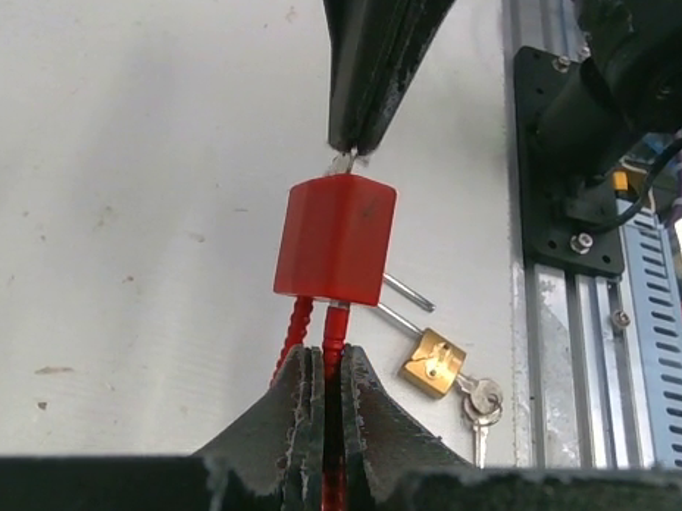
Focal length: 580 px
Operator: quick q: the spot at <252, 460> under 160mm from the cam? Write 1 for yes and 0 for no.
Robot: 1
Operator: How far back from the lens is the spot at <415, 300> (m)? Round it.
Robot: 0.33m
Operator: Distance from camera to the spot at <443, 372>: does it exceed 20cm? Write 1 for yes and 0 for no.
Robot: 1
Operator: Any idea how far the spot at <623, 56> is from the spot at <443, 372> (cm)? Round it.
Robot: 20cm
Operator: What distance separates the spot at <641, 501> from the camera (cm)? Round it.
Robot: 3cm
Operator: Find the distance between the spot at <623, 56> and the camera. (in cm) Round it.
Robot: 32cm
